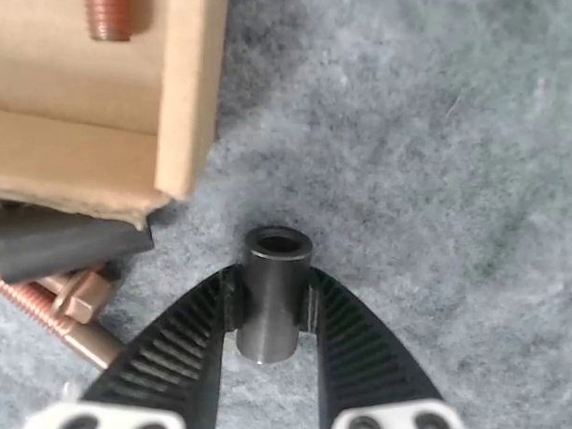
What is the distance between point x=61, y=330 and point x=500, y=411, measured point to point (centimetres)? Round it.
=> 14
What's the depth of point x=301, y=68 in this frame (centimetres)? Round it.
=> 11
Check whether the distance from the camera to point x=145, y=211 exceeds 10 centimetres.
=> No.
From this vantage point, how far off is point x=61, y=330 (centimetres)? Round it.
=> 12
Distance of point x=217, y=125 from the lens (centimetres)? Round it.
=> 11
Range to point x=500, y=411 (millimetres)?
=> 138
